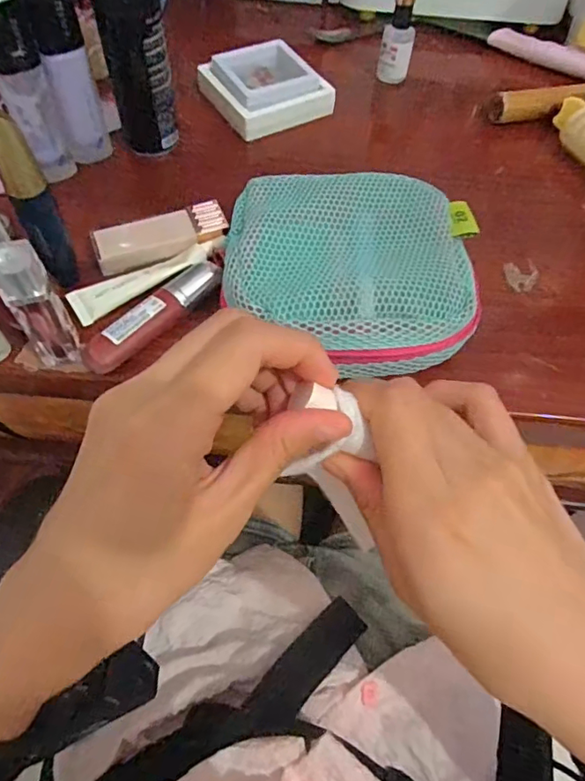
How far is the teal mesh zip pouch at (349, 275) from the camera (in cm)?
33.1
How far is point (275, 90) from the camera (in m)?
0.448
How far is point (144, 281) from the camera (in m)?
0.350
